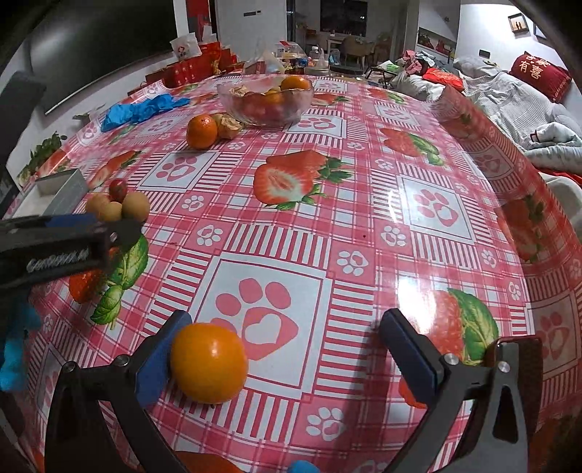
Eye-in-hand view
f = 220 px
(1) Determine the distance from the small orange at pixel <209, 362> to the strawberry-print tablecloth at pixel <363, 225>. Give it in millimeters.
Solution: The real-world distance between the small orange at pixel <209, 362> and the strawberry-print tablecloth at pixel <363, 225> is approximately 129 mm.
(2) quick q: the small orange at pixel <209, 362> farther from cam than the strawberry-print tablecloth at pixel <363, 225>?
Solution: No
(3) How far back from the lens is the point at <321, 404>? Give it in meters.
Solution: The point at <321, 404> lies at roughly 0.087 m from the camera.
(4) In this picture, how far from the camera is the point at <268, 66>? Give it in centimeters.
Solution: The camera sees the point at <268, 66> at a depth of 55.6 cm.
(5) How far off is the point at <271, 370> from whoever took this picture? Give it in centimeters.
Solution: From the viewpoint of this photo, the point at <271, 370> is 9.8 cm away.
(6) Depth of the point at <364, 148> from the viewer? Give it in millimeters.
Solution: The range from the camera to the point at <364, 148> is 215 mm.
